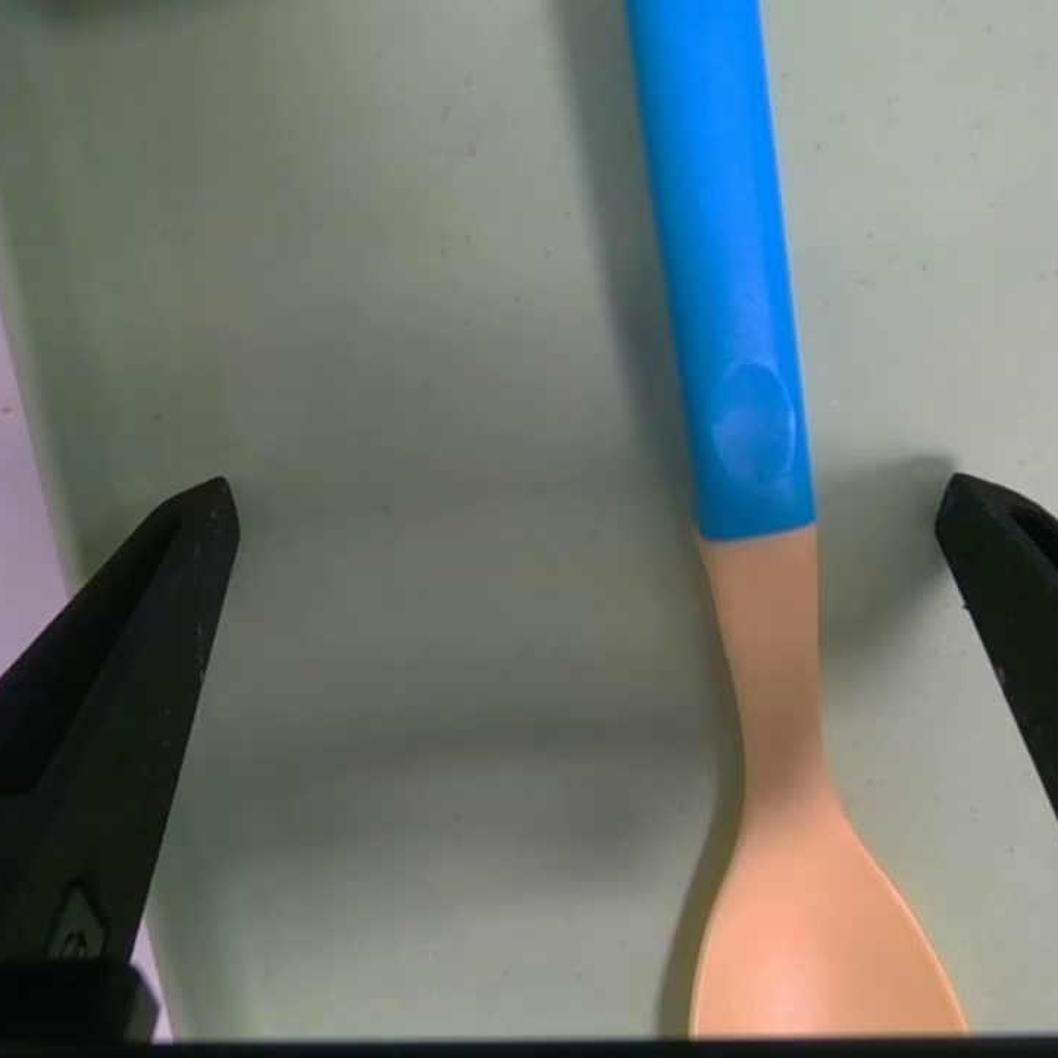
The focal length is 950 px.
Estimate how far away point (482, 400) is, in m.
0.128
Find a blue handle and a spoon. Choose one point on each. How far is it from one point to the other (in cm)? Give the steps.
Blue handle: pixel (704, 105), depth ~ 10.5 cm
Spoon: pixel (814, 967), depth ~ 13.8 cm
Difference across the image ~ 11.3 cm
Depth difference = 13.8 - 10.5 = 3.3 cm
Total distance = sqrt(difference across the image**2 + depth difference**2) = sqrt(11.3**2 + 3.3**2) = 11.8 cm
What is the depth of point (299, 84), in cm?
12.0
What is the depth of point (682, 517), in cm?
13.0
